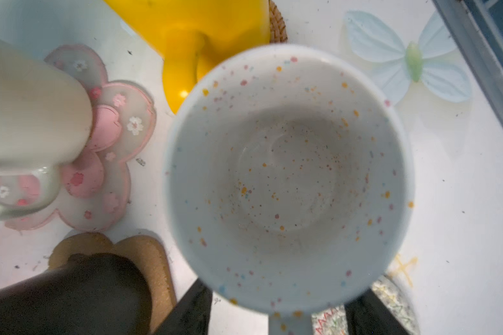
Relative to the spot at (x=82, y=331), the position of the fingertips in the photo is higher.
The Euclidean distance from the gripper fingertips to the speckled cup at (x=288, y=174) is 86 millimetres.
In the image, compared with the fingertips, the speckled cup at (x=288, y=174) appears higher.
